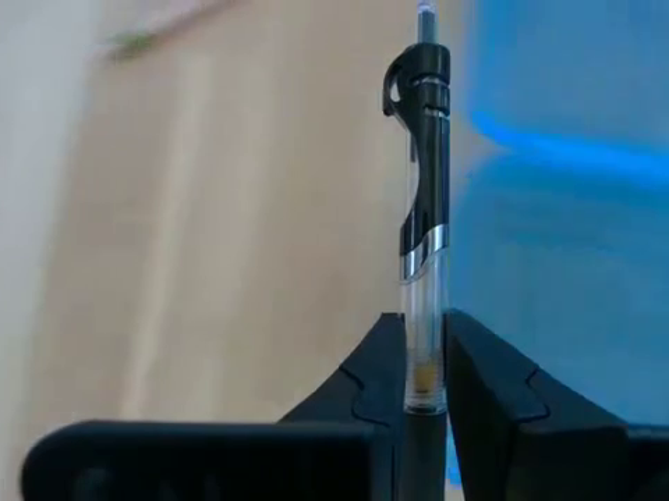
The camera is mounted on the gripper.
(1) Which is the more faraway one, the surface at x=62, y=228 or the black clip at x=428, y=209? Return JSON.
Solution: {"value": "surface at x=62, y=228"}
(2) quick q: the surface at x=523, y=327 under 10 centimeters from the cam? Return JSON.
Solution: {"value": false}
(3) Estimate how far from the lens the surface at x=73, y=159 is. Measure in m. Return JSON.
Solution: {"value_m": 0.217}
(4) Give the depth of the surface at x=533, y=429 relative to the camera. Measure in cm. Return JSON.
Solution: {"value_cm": 5.4}
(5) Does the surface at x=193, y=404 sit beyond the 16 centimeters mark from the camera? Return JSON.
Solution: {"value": true}
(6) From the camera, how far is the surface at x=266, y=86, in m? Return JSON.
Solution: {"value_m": 0.217}
